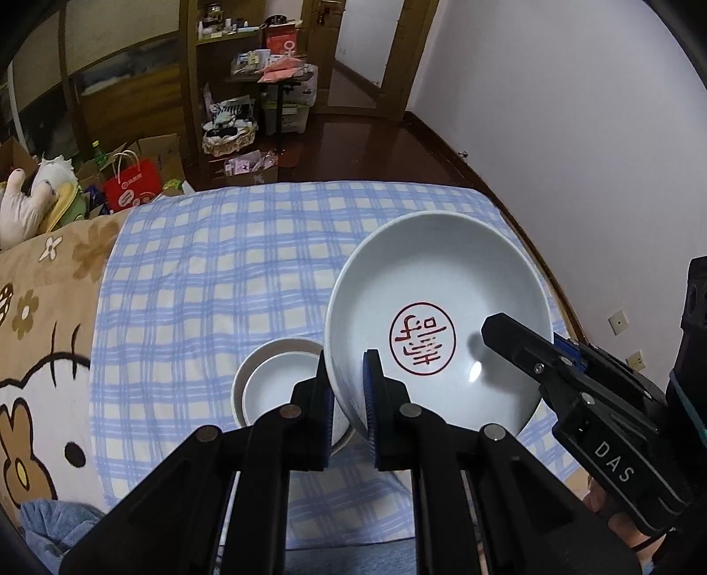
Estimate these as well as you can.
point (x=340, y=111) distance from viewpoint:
169.0 cm.
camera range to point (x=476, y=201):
58.6 cm.
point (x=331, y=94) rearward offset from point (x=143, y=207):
136.2 cm.
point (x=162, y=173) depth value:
85.3 cm.
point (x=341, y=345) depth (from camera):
11.5 cm.
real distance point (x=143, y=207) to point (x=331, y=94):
195.7 cm.
